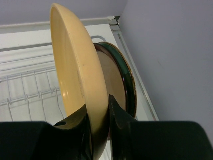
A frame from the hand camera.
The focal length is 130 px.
- farther one between the spot at (x=157, y=88) and the spot at (x=202, y=25): The spot at (x=157, y=88).
- front-most of the spot at (x=201, y=42), the spot at (x=55, y=122): The spot at (x=201, y=42).
- the spot at (x=76, y=29) distance from viewpoint: 10.4 cm.
- measured depth of the spot at (x=185, y=115): 35.9 cm.
- the spot at (x=43, y=120) distance to camera: 33.5 cm.
- real distance the spot at (x=76, y=29) to the spot at (x=43, y=120): 30.5 cm.
